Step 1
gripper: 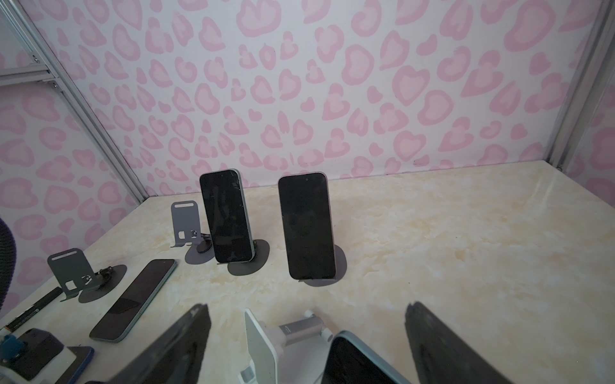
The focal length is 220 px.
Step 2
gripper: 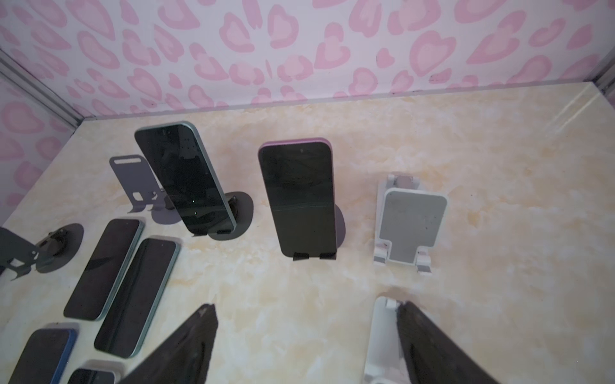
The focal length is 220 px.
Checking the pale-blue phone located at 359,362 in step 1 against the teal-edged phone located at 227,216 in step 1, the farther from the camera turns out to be the teal-edged phone.
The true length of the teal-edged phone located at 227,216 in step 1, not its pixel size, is 14.6 cm.
